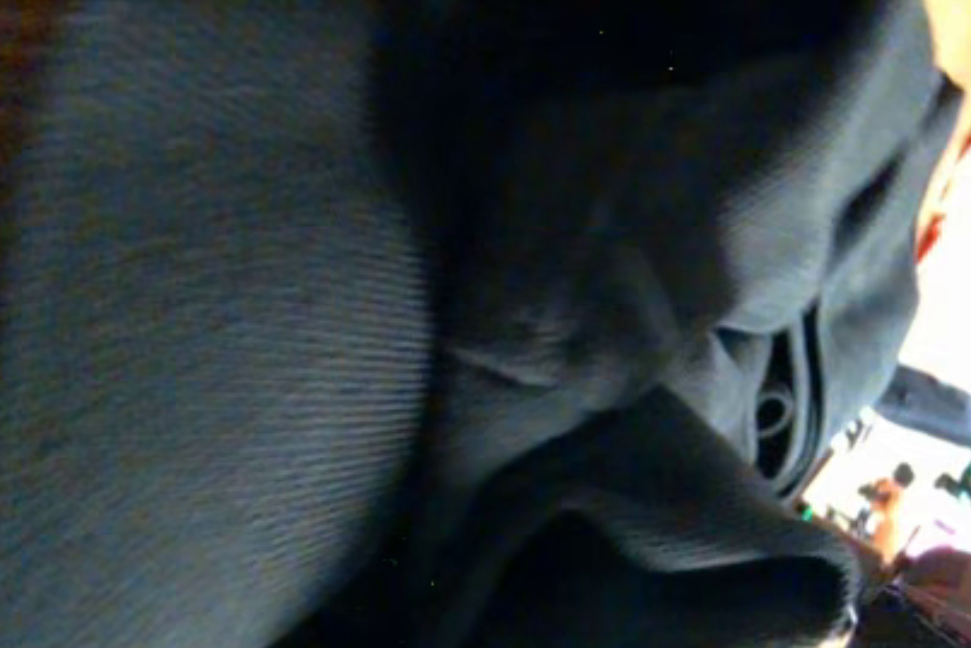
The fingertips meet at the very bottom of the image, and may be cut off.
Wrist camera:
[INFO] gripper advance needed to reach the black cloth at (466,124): 3.2 centimeters
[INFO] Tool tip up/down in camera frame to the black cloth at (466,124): Up
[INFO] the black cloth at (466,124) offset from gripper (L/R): Left 0.2 centimeters
